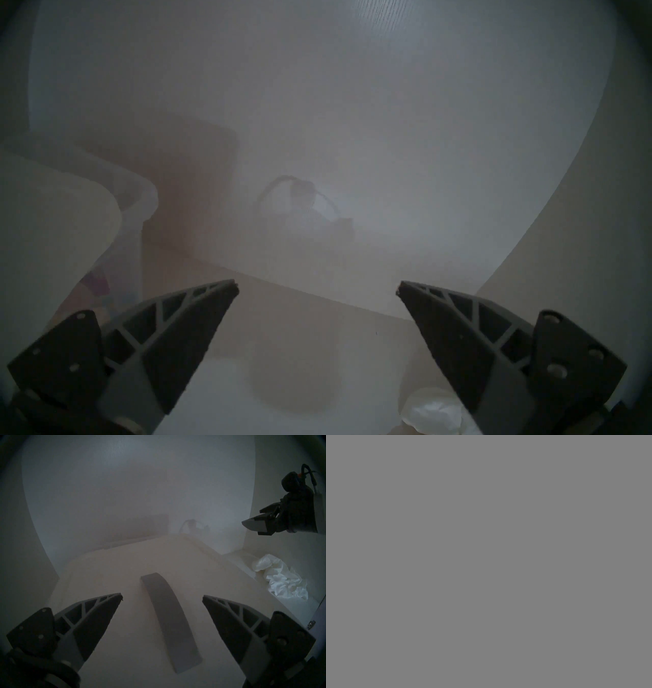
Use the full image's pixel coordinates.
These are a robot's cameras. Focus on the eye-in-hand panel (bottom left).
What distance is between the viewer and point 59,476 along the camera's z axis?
0.981 ft

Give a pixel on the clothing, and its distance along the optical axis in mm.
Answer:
(281, 576), 432 mm

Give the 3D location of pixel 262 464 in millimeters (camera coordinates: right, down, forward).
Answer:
(475, -458, 445)

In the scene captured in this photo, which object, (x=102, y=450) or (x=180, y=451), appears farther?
(x=180, y=451)

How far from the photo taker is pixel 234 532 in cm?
64.9

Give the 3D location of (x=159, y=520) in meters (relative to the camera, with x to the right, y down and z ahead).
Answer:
(-0.011, -0.160, 0.484)

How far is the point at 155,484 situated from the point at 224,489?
31.5 cm

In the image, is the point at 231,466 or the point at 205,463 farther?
the point at 231,466

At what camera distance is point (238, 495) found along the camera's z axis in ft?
1.781

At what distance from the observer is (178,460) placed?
1.292 feet

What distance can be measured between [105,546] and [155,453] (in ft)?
1.215

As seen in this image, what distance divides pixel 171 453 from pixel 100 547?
1.382 ft

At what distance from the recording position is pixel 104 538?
1.470 ft

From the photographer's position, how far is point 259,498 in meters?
0.538

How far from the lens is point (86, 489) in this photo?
35.1 centimetres

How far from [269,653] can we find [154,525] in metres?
0.488

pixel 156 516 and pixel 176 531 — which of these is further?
pixel 176 531

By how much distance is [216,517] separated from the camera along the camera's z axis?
1.853ft
